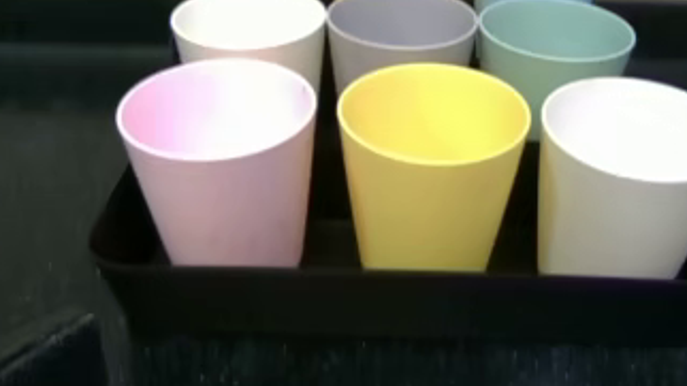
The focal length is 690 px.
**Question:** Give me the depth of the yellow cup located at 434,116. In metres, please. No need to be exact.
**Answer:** Looks like 0.30 m.

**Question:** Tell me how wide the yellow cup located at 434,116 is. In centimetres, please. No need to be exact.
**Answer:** I'd put it at 6 cm.

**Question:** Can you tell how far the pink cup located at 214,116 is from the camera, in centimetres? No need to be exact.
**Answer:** 29 cm.

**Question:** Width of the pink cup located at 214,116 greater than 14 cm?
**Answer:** No

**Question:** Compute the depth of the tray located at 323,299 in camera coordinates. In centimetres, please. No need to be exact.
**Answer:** About 27 cm from the camera.

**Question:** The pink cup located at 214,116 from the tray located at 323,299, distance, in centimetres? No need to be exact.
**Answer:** Somewhere around 9 cm.

